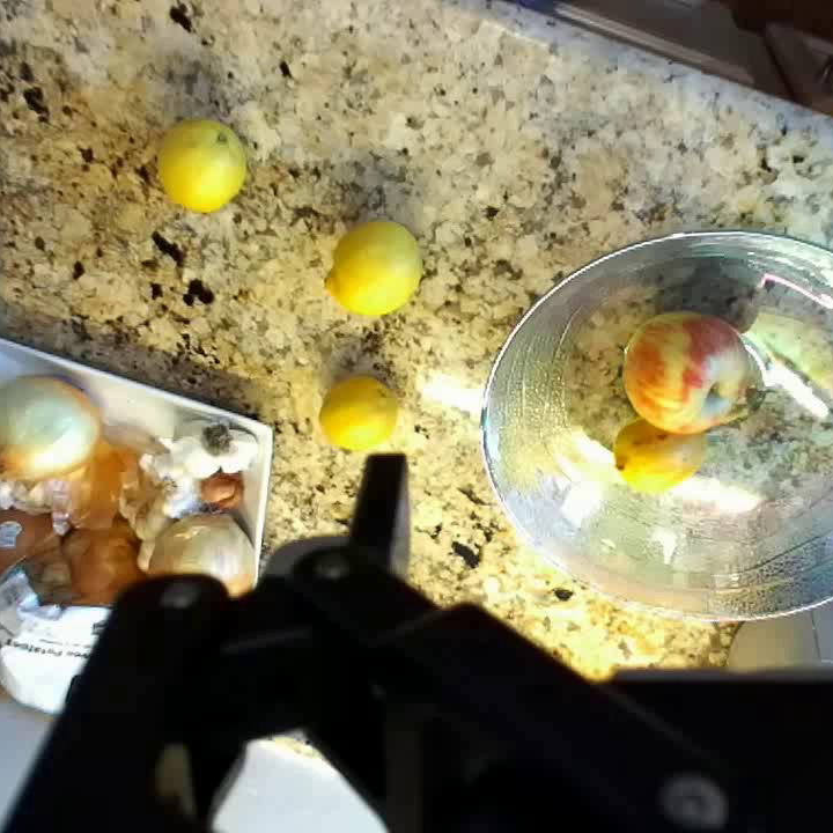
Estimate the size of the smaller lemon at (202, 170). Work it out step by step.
Physical size ≈ 6.0 cm
Edges: (202, 119), (202, 212)
Apparent size = 212 - 119 = 93 px
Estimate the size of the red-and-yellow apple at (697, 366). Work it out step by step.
Physical size ≈ 8.2 cm
Edges: (626, 392), (747, 349)
Apparent size = √((747 - 626)² + (392 - 349)²) = 128 px
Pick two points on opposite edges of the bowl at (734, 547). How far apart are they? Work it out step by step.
Physical size ≈ 27.6 cm
Edges: (721, 231), (721, 618)
Apparent size = 618 - 231 = 387 px
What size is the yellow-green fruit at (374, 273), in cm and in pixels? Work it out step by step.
Physical size ≈ 6.7 cm
Edges: (362, 314), (390, 221)
Apparent size = √((390 - 362)² + (314 - 221)²) = 97 px
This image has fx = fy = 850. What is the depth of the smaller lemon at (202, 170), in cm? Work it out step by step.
Depth = focal length · physical size / apparent size = 850 · 6.0 / 93 = 54.8 cm
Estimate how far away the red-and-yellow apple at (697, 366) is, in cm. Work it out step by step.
Depth = focal length · physical size / apparent size = 850 · 8.2 / 128 = 54.5 cm
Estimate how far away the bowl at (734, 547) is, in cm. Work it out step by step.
Depth = focal length · physical size / apparent size = 850 · 27.6 / 387 = 60.6 cm
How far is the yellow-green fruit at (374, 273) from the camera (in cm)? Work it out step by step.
Depth = focal length · physical size / apparent size = 850 · 6.7 / 97 = 58.7 cm
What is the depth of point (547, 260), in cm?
60.7
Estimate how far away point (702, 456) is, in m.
0.657
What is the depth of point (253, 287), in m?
0.667
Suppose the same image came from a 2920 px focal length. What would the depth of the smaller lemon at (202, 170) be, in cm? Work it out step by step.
Depth = focal length · physical size / apparent size = 2920 · 6.0 / 93 = 188.4 cm
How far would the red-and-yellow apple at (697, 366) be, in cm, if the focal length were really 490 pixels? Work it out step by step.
Depth = focal length · physical size / apparent size = 490 · 8.2 / 128 = 31.4 cm
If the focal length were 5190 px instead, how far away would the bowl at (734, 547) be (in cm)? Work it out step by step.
Depth = focal length · physical size / apparent size = 5190 · 27.6 / 387 = 370.1 cm
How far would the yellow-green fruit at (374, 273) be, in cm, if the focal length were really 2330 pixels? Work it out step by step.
Depth = focal length · physical size / apparent size = 2330 · 6.7 / 97 = 160.9 cm
